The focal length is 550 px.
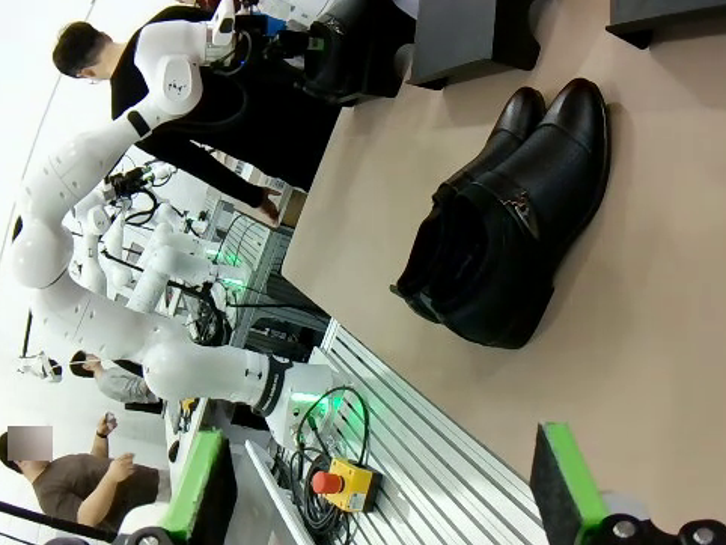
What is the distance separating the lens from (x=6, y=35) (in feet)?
11.818

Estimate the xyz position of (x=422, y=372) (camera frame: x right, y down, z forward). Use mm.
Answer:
(70, 117, 626)

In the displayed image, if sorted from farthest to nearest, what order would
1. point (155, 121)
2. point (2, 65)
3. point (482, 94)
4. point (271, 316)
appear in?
point (2, 65) > point (271, 316) > point (155, 121) > point (482, 94)

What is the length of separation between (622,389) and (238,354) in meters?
0.845

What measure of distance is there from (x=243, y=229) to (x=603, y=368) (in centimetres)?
246.6

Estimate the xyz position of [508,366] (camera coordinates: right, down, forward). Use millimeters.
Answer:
(140, 90, 504)

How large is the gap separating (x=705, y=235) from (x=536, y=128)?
7.96 inches

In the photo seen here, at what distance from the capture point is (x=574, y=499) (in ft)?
0.326

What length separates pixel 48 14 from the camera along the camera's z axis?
3680mm

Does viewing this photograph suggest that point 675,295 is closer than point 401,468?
Yes

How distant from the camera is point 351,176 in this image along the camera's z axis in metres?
1.049

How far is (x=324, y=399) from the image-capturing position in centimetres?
109.7

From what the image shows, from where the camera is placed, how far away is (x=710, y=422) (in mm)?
303

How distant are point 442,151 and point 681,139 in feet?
1.322

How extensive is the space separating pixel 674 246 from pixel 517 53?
339 mm

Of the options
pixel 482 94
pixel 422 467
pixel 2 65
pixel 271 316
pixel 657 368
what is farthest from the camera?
pixel 2 65

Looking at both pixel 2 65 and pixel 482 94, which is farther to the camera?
pixel 2 65

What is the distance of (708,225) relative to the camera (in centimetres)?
35.0

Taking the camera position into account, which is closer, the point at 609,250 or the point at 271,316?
the point at 609,250

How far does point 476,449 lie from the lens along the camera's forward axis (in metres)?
0.703

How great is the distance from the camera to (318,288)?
101.3 cm

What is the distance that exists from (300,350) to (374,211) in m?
1.774

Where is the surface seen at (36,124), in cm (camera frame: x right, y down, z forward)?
(-277.9, -129.4, 396.0)
